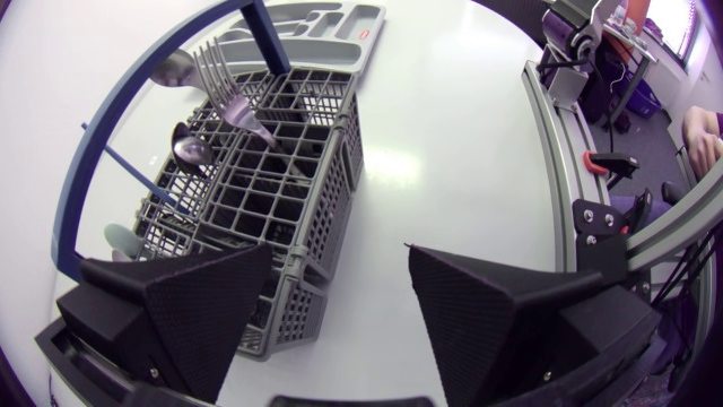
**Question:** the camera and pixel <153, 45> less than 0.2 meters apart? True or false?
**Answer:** true

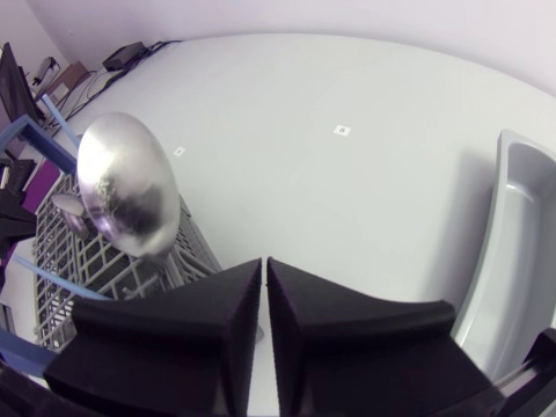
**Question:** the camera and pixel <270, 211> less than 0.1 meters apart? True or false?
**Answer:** false

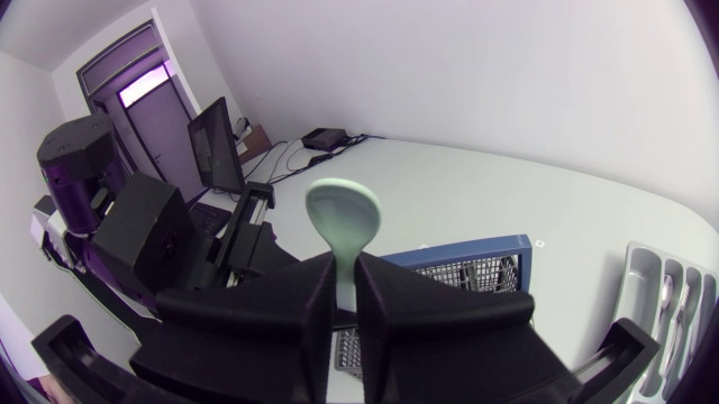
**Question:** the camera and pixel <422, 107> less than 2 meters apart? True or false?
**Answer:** true

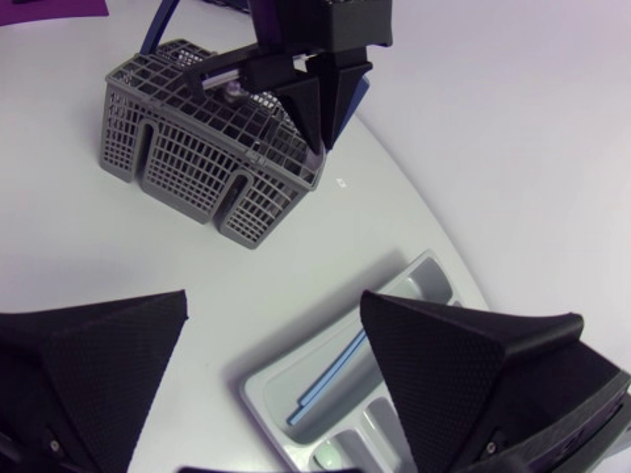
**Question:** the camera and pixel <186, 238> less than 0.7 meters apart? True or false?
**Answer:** true

